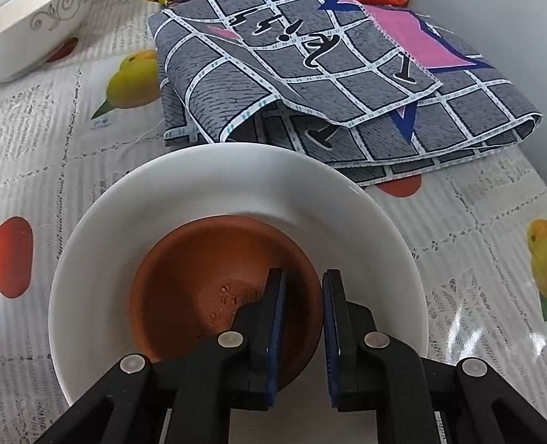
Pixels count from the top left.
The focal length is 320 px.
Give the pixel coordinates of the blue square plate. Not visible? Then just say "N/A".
N/A
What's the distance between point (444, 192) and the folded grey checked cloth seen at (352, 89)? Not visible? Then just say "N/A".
~0.090 meters
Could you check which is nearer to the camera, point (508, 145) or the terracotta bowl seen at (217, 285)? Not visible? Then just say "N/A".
the terracotta bowl seen at (217, 285)
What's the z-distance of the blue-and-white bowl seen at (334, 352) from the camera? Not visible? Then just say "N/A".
N/A
